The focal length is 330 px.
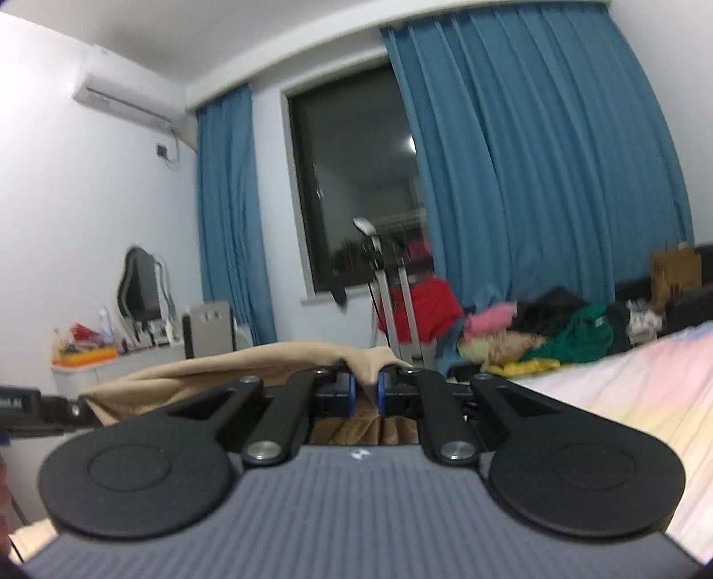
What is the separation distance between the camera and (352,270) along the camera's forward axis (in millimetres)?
1962

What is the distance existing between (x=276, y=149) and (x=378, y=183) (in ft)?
2.319

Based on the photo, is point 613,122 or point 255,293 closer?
point 613,122

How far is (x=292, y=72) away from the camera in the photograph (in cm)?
193.6

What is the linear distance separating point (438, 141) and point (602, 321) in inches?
45.98

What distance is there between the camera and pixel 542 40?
133.5cm

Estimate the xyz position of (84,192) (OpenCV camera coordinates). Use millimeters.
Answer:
(-1438, -434, 1220)

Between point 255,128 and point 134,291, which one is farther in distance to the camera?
point 255,128

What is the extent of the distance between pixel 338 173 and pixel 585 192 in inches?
57.18

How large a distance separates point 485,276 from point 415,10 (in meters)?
1.588

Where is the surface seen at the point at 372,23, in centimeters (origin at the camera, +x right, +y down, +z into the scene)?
(6.3, -150.6, 155.3)

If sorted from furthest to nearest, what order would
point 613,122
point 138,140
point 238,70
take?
1. point 238,70
2. point 138,140
3. point 613,122

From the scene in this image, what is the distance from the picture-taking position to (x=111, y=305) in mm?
1324

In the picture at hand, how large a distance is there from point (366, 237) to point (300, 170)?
43.43 inches

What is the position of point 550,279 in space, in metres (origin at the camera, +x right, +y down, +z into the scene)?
(0.950, 0.019, 1.481)

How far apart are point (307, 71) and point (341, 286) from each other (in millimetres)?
1454

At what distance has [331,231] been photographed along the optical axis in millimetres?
2035

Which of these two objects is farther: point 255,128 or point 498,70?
point 255,128

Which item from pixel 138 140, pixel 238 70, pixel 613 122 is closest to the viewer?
pixel 613 122

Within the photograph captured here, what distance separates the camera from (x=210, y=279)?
202.7 cm

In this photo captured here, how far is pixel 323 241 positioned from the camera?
6.712 feet

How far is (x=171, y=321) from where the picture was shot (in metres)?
1.564

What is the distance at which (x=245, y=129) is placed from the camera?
196.8 centimetres
